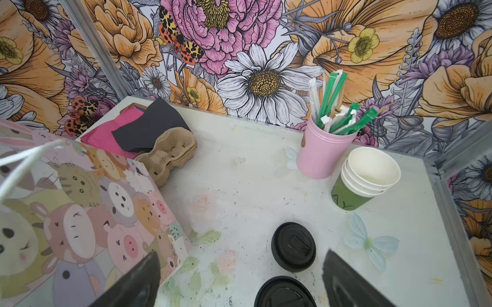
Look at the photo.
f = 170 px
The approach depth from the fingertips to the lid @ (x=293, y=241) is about 18.6 cm.
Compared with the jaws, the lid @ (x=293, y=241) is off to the right.
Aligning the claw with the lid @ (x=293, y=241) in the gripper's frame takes 11.0 cm to the right and 20.8 cm down.
